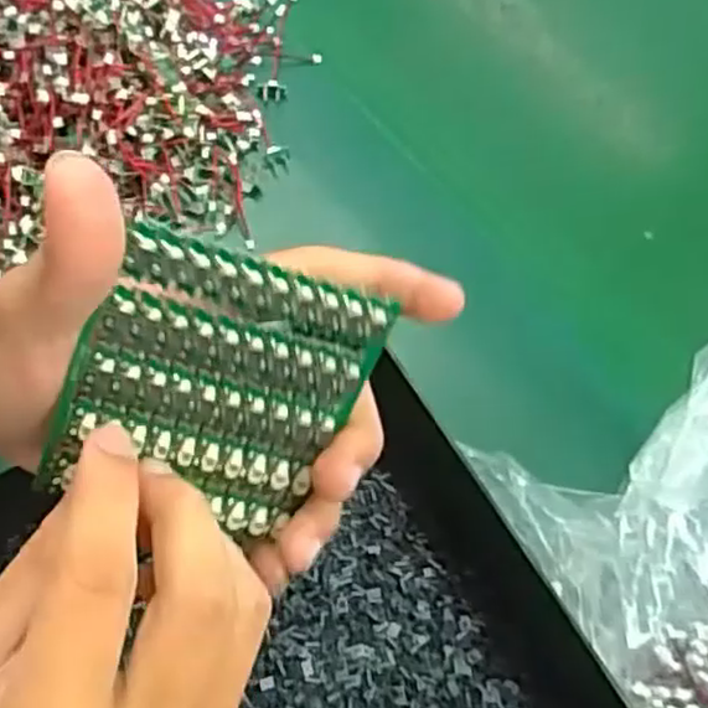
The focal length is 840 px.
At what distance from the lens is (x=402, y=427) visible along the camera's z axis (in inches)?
14.36

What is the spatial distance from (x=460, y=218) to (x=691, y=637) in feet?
1.527

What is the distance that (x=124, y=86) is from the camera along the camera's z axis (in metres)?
0.414

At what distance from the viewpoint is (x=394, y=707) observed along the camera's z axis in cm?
33.4

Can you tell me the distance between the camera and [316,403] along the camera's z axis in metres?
0.248

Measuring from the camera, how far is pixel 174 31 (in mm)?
436

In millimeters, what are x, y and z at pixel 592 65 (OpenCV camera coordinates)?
(168, -214, 677)

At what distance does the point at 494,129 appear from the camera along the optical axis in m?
0.718

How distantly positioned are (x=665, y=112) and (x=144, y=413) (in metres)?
0.527

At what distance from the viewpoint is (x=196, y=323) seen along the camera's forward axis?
0.738 ft

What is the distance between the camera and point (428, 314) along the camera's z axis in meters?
0.247

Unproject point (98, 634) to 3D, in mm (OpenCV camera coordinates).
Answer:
(-56, 61, 172)

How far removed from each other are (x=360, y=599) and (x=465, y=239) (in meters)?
0.427

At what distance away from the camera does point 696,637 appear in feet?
1.051

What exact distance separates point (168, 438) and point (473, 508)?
161 mm

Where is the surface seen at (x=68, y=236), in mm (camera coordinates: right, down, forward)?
(-67, -27, 186)

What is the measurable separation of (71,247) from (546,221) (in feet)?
1.803

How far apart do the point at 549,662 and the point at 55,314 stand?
24.3 cm
